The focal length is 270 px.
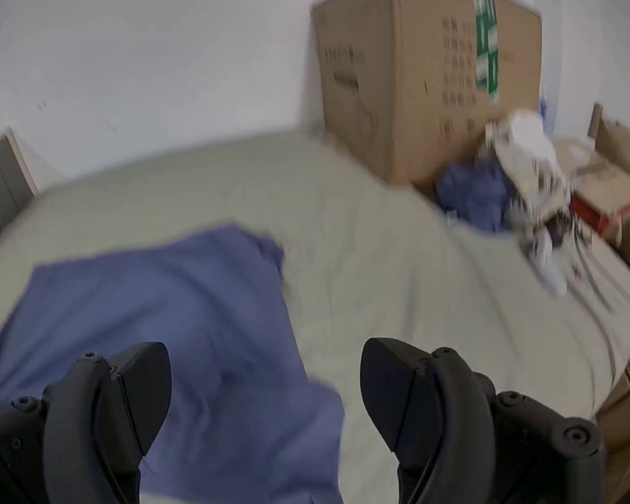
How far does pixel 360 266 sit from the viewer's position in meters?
0.440

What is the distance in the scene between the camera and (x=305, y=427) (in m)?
0.245

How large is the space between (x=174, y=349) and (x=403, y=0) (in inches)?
28.20

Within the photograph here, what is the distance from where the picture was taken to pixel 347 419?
0.267 metres

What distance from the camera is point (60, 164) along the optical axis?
2.693 feet

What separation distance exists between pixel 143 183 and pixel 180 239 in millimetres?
433

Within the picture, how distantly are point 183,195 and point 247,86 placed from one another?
572mm

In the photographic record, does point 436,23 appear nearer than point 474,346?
No

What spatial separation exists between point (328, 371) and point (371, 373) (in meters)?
0.244

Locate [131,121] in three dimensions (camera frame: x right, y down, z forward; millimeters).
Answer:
(-744, -530, 838)

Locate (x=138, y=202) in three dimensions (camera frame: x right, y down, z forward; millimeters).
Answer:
(-494, -133, 635)

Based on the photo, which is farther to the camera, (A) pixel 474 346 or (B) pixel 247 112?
(B) pixel 247 112

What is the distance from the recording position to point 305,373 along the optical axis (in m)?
0.311

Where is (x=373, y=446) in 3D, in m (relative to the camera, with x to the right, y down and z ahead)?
(0.070, 0.209, 0.242)

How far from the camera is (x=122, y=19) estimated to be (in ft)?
1.833

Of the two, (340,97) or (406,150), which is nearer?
(406,150)

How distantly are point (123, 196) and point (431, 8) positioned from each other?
957mm

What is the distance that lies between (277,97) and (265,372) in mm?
1015

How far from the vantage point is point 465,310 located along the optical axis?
14.27 inches

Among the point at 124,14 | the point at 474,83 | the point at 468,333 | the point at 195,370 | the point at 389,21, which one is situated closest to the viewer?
the point at 195,370

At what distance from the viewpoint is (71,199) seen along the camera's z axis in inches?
27.67

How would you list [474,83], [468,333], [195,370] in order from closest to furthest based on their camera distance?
[195,370] → [468,333] → [474,83]

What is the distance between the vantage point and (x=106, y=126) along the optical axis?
809 millimetres
